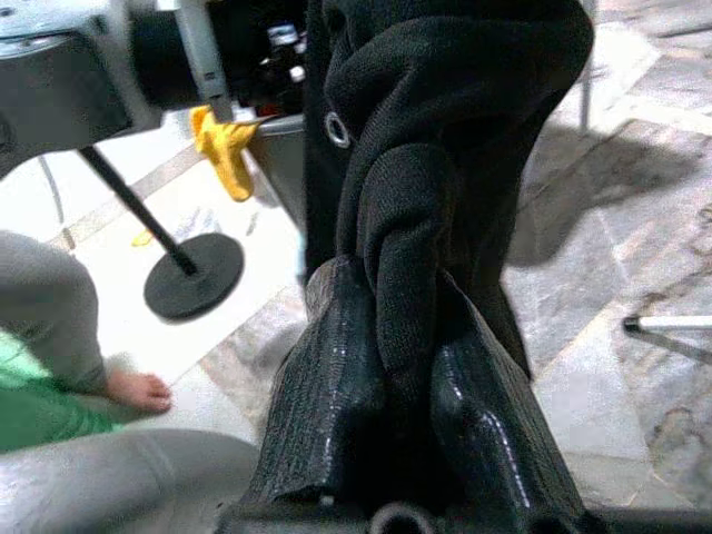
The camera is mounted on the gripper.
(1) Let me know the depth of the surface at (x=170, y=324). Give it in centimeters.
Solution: approx. 111.4 centimeters
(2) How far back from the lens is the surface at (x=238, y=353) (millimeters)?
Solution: approx. 1007 millimeters
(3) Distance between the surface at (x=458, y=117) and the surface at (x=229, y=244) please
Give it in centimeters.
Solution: approx. 119.1 centimeters
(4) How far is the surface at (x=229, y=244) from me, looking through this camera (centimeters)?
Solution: approx. 121.2 centimeters
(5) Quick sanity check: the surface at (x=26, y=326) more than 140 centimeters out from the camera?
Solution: no
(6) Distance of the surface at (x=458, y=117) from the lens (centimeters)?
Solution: approx. 7.5 centimeters
